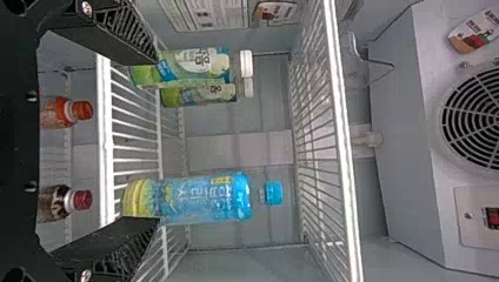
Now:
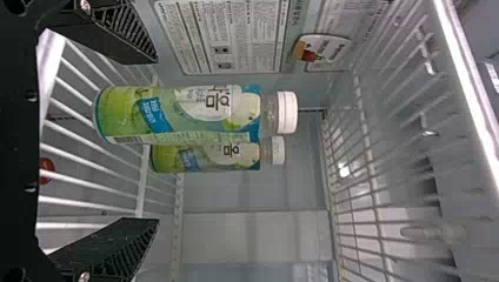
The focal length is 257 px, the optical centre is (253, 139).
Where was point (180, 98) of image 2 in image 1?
[179, 59]
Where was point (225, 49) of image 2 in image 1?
[205, 14]
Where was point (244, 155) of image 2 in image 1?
[224, 92]
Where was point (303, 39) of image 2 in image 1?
[260, 5]
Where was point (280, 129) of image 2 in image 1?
[243, 75]
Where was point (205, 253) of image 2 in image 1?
[204, 163]
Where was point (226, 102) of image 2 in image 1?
[208, 61]
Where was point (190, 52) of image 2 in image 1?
[179, 16]
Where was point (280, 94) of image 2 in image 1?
[242, 52]
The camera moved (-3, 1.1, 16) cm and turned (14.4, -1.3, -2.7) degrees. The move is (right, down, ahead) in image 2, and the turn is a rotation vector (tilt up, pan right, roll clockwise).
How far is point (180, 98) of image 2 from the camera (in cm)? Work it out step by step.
Match in image 1: (179, 59)
Lens distortion: small
With the camera's turn undone = (179, 59) rotated by (-14.4, 1.3, 2.7) degrees = (191, 123)
Shift in y = 123 - 98 = 25 px
Pixels from centre = 123 - 139 = -16 px
Depth = (focal length × move down - pixels from centre × move ahead) / shift = (257 × 1.1 - (-16) × 16) / 25 = (282.7 - (-256)) / 25 = 538.7 / 25 = 21.5 cm
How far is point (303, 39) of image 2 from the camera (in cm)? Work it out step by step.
Match in image 1: (260, 5)
Lens distortion: small
With the camera's turn undone = (260, 5) rotated by (-14.4, 1.3, 2.7) degrees = (269, 79)
Shift in y = 79 - 39 = 40 px
Pixels from centre = 79 - 139 = -60 px
Depth = (focal length × move down - pixels from centre × move ahead) / shift = (257 × 1.1 - (-60) × 16) / 40 = (282.7 - (-960)) / 40 = 1242.7 / 40 = 31.1 cm
